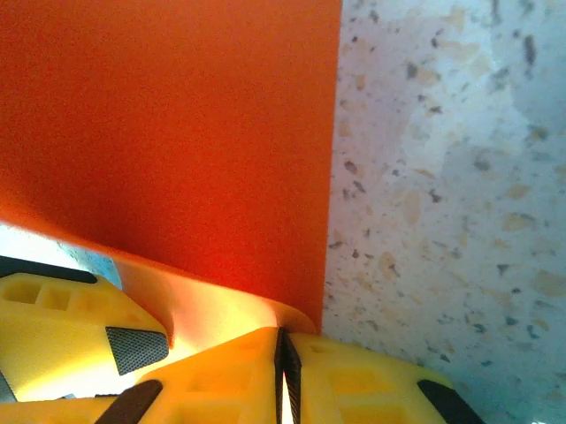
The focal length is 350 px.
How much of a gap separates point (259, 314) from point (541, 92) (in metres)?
0.076

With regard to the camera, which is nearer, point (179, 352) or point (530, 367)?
point (530, 367)

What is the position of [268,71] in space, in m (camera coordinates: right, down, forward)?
(-0.003, -0.025, 0.061)

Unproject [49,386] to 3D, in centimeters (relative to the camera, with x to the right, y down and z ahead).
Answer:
(-8.5, 6.2, 12.4)

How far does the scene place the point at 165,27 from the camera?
0.066 metres

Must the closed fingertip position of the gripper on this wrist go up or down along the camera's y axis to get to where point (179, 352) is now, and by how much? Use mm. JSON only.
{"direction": "down", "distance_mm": 20}

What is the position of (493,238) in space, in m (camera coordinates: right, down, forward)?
(0.031, 0.004, 0.051)

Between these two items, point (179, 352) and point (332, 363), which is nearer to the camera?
point (332, 363)

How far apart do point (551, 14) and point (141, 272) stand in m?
0.128

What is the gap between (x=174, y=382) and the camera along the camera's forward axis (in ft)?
0.202

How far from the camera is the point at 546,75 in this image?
0.041 metres

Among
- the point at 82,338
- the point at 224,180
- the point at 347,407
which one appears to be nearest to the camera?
the point at 347,407

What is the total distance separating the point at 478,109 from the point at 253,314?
0.238ft

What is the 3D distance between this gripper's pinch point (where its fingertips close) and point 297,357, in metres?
0.021

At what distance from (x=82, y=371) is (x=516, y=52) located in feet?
0.503

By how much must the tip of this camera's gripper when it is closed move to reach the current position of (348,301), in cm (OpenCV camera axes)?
(1.2, -1.6, -1.9)

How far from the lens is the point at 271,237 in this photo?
0.076 meters

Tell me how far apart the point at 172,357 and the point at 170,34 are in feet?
0.409

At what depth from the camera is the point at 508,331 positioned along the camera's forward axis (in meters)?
0.055

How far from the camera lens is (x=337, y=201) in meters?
0.066

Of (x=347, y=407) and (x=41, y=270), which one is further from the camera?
(x=41, y=270)

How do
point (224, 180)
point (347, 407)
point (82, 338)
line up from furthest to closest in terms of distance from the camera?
point (82, 338) > point (224, 180) > point (347, 407)

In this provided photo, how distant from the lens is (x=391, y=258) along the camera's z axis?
0.063 meters

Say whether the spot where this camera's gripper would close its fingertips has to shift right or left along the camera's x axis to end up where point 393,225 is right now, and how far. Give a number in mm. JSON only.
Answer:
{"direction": "right", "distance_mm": 18}

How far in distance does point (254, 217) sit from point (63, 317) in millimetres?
86

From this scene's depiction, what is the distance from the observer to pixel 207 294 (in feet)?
0.346

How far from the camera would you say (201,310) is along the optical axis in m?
0.112
